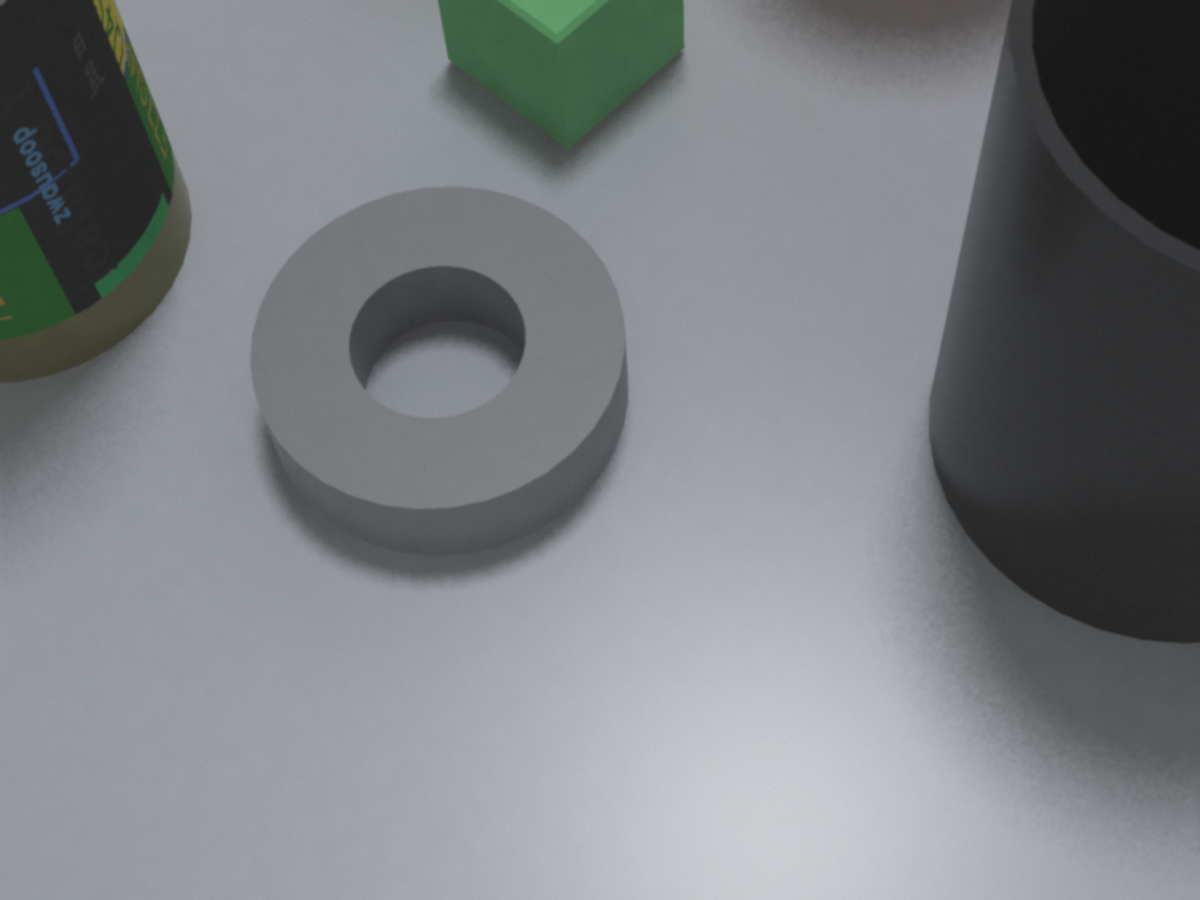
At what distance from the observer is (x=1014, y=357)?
0.295 metres

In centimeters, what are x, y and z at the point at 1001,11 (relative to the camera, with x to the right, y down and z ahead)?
(8.3, -9.1, 40.5)

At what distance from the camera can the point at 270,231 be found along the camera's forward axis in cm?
38.8

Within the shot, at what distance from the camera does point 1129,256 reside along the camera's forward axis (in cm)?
25.3

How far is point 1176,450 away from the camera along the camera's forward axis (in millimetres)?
282

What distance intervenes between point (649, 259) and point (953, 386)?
76 millimetres

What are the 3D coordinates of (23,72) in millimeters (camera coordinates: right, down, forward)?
(-92, -60, 312)

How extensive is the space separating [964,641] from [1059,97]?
0.094 m

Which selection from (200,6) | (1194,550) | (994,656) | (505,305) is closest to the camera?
(1194,550)

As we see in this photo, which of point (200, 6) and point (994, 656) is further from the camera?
point (200, 6)

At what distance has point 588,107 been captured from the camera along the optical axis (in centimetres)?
38.8

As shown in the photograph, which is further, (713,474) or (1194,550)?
(713,474)

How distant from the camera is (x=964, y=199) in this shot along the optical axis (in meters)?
0.384

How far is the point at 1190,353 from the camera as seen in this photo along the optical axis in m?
0.261

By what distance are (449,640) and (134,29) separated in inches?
6.23

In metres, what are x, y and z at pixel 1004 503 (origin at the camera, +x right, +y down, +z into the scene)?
(0.068, 0.009, 0.328)

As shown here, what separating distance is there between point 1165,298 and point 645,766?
12.6 cm

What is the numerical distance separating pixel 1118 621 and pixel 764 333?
0.085m

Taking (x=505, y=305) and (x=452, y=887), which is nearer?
(x=452, y=887)

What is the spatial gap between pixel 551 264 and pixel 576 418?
0.033 metres

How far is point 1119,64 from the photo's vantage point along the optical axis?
1.056 ft

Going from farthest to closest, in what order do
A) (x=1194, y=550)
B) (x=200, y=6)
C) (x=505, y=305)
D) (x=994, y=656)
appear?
(x=200, y=6) → (x=505, y=305) → (x=994, y=656) → (x=1194, y=550)

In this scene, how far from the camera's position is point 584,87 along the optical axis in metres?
0.382
